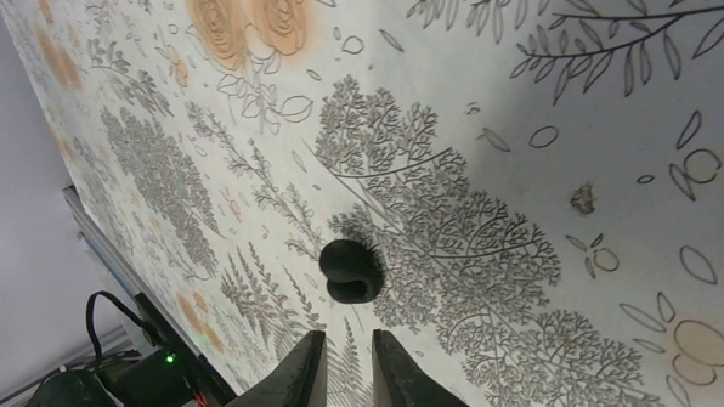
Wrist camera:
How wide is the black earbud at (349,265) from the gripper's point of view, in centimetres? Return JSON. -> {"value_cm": 2.1}
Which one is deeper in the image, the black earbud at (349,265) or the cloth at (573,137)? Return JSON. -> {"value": "black earbud"}
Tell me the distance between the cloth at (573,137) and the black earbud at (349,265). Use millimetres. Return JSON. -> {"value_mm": 90}
